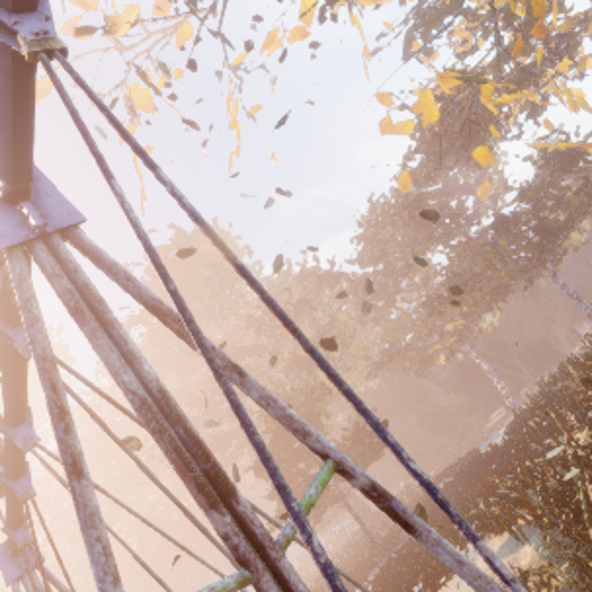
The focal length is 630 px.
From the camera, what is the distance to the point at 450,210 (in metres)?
41.7

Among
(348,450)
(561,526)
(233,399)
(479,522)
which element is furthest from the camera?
(348,450)

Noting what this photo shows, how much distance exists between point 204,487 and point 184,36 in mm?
13488

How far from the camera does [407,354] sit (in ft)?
172

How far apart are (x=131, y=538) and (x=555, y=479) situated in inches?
2792

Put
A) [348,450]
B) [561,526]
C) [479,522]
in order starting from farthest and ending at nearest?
[348,450]
[479,522]
[561,526]

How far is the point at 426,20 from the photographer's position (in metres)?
29.5

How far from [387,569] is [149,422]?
23.2 metres

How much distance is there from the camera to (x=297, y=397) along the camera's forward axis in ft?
112

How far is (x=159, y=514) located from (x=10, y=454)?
69096 mm

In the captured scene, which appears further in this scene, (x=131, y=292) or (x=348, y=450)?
(x=348, y=450)

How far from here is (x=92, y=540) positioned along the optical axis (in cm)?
234

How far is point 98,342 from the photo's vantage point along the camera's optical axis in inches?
108

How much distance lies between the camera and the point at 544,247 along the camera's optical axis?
3789cm

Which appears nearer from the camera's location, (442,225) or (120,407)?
(120,407)

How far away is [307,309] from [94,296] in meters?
46.1

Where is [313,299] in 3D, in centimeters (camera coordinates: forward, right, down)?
(4893, 147, 2)

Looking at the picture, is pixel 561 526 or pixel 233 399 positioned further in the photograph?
pixel 561 526

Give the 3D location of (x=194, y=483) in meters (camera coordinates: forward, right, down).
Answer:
(2.55, -0.38, 0.70)

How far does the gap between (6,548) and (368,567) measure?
2595 centimetres

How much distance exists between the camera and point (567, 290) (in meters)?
41.2

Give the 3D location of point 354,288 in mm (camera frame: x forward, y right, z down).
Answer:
(52934, 5055, -947)

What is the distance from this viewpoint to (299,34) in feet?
57.7
